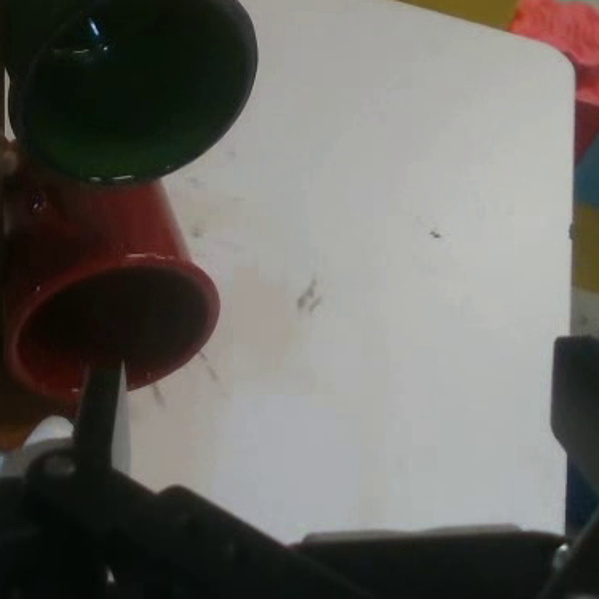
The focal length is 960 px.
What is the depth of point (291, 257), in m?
0.58
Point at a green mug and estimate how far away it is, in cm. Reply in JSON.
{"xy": [130, 51], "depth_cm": 39.3}
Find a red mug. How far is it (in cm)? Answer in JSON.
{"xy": [104, 288], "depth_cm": 49.5}
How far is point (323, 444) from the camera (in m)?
0.51
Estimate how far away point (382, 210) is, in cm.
61.9
